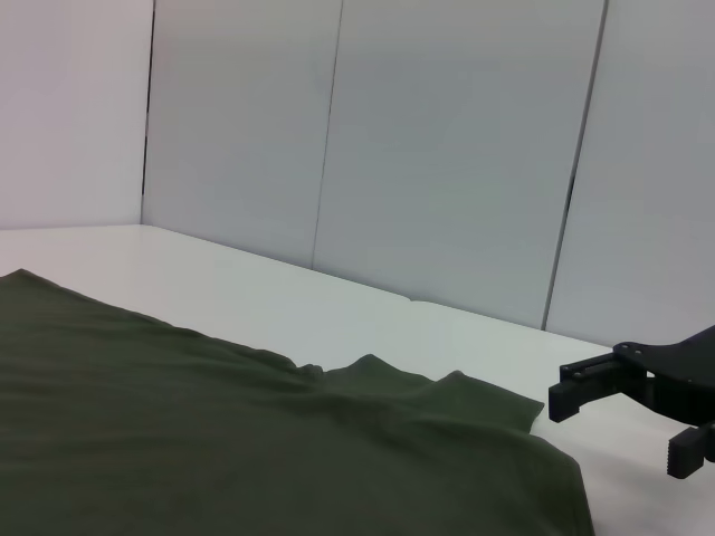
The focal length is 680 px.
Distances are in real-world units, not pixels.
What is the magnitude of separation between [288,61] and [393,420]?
0.699m

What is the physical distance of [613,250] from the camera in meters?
0.830

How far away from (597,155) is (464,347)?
11.42 inches

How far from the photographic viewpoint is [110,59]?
1.117 m

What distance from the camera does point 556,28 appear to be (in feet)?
2.736

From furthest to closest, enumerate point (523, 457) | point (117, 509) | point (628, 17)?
point (628, 17)
point (523, 457)
point (117, 509)

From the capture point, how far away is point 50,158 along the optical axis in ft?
3.529

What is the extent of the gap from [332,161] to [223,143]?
0.216m

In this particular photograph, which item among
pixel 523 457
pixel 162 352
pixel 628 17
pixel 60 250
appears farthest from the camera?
pixel 60 250

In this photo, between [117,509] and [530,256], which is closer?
[117,509]

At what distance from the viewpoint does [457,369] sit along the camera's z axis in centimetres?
68.6

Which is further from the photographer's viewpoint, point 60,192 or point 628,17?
point 60,192

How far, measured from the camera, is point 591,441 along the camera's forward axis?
0.552 metres

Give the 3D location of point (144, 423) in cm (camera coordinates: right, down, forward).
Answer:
(-14.4, 10.6, 48.0)

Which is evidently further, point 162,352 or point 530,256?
point 530,256

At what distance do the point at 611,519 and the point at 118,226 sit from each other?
970mm

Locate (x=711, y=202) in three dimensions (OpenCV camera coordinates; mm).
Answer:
(405, -78, 771)

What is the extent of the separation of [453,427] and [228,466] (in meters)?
0.172

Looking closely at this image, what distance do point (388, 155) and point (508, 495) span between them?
62.2 centimetres

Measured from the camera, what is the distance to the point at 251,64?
3.556 ft

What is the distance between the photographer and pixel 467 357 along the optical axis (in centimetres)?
72.8

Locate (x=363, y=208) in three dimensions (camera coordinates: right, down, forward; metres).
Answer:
(0.021, -0.095, 1.008)

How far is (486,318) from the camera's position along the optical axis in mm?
904
